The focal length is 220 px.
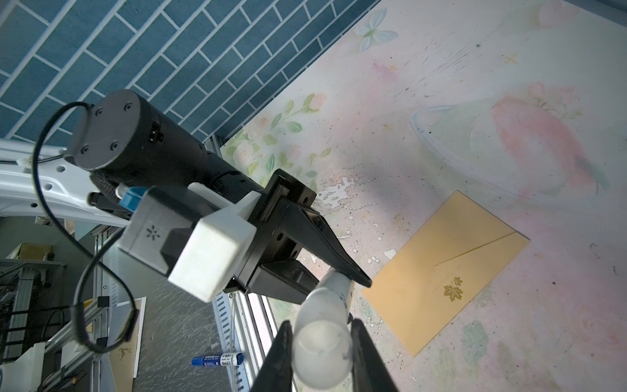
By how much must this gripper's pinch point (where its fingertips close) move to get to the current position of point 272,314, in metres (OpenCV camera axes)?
(-0.088, 0.149, 0.336)

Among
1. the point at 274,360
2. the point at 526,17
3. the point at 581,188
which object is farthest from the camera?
the point at 526,17

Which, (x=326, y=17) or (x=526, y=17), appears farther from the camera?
(x=326, y=17)

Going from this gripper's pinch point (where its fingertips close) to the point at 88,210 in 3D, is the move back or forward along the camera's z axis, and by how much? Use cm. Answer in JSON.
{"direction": "forward", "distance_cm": 11.6}

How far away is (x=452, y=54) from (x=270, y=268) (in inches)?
19.85

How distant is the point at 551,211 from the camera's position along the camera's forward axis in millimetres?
304

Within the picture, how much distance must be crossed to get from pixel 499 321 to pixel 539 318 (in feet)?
0.146

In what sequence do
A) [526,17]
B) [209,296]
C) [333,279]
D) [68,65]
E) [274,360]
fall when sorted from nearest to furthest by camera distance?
[274,360]
[209,296]
[333,279]
[526,17]
[68,65]

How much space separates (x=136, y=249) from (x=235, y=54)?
0.586 meters

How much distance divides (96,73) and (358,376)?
671 mm

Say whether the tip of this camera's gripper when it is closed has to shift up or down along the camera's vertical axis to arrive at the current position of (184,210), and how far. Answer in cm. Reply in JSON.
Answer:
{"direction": "up", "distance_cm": 4.8}

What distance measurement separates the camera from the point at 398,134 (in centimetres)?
42.5

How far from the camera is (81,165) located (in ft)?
0.458

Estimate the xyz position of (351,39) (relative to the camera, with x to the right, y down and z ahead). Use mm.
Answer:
(80, -384, 545)

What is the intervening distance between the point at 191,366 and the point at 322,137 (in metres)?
0.543

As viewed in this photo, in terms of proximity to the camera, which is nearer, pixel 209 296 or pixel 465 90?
pixel 209 296

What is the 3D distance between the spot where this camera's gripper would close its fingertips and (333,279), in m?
0.055

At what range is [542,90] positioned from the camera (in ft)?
1.142

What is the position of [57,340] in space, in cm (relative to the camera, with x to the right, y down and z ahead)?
(-80.1, 38.3, 67.3)

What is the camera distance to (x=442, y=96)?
411 mm

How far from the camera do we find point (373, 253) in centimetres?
38.4

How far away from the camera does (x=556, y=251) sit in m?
0.291

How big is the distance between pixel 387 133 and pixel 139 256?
0.431 m

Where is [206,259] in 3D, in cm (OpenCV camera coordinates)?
(-4.9, 2.2, 9.5)

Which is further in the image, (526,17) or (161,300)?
(161,300)

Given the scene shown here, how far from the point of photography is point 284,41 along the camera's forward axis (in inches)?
22.33

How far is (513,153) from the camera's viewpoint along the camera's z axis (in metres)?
0.341
